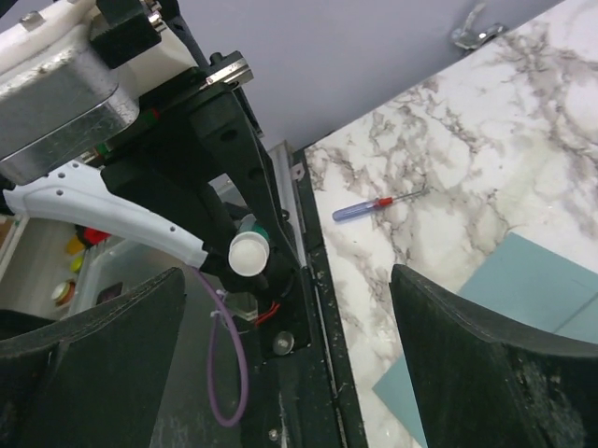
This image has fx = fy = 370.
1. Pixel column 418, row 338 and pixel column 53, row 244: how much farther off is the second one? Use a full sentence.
The depth offset of pixel column 53, row 244 relative to pixel column 418, row 338 is 2378 mm.
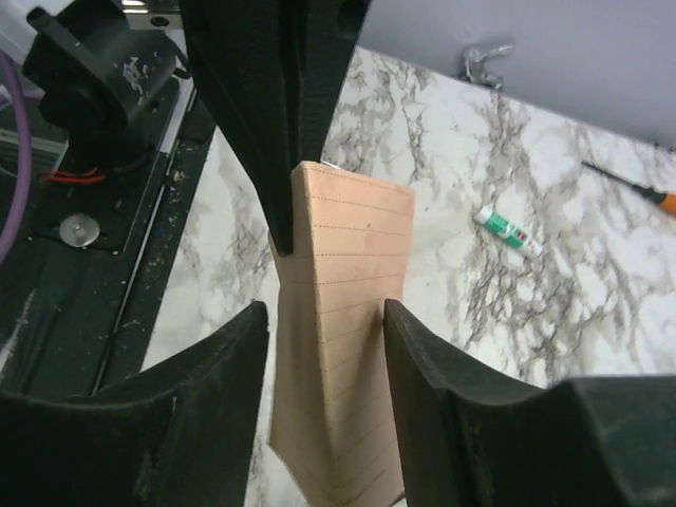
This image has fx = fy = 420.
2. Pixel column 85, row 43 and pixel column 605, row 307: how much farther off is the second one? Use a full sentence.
The depth offset of pixel column 605, row 307 relative to pixel column 85, row 43 is 223 mm.
